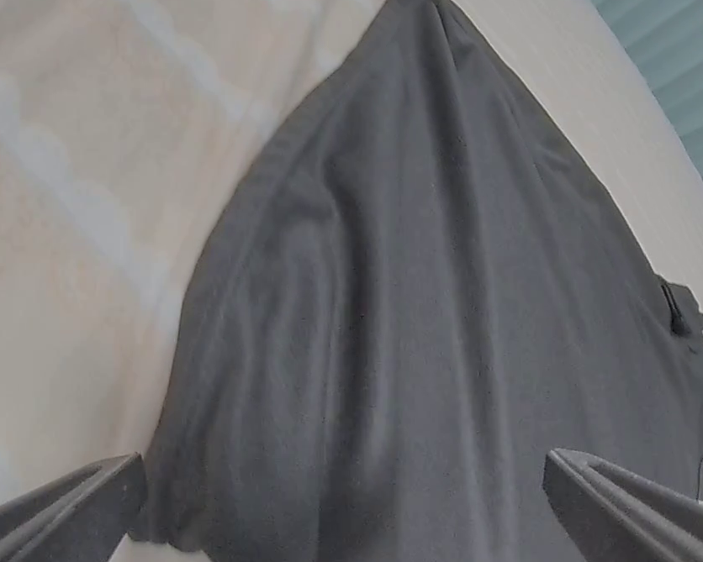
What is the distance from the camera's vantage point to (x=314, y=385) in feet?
0.446

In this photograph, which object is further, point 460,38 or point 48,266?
point 460,38

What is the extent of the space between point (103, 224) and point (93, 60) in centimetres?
6.6

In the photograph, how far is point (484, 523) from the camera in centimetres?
17.0

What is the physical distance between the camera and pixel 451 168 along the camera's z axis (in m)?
0.228

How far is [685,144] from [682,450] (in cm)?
151.6

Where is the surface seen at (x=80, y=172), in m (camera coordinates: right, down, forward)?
(-0.086, -0.034, 0.121)

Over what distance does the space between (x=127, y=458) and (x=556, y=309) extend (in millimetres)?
246

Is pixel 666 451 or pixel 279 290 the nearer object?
pixel 279 290

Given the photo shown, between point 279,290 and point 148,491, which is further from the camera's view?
point 279,290

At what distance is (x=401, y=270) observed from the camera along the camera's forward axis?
17.9cm

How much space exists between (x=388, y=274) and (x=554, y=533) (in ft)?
0.539

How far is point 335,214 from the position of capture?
0.166m

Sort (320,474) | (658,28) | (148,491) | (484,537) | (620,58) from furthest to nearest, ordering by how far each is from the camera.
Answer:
(658,28)
(620,58)
(484,537)
(320,474)
(148,491)

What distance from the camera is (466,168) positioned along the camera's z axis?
9.17 inches

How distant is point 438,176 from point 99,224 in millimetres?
161

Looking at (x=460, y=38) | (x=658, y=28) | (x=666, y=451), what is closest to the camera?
(x=460, y=38)

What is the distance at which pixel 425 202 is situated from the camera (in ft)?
0.668

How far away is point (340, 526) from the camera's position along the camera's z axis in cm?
13.3

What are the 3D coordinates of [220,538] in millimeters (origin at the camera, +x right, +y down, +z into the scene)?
(-36, 73, 110)

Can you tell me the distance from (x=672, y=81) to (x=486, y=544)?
5.583 feet

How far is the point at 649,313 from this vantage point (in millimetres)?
359

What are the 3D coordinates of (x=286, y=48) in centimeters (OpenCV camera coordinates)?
(-3.1, -11.0, 18.8)
